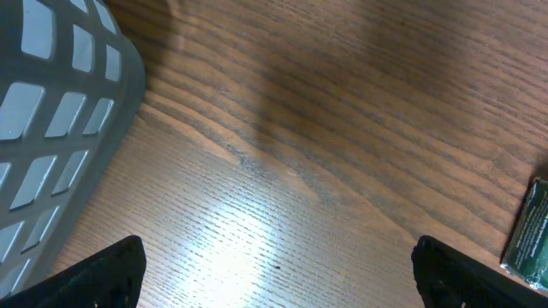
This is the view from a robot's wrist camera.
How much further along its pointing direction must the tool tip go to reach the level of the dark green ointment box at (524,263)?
5.3 cm.
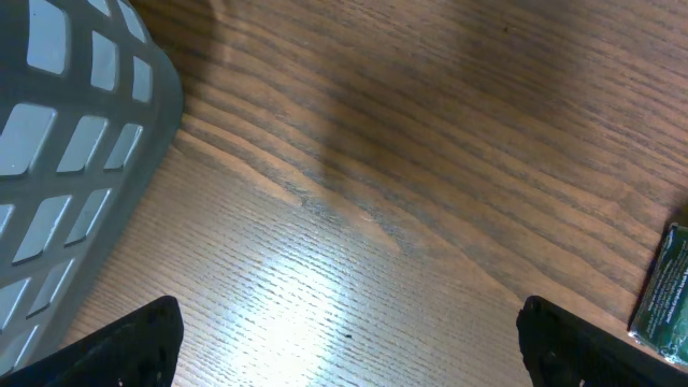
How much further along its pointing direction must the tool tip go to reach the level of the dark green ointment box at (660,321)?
5.6 cm.
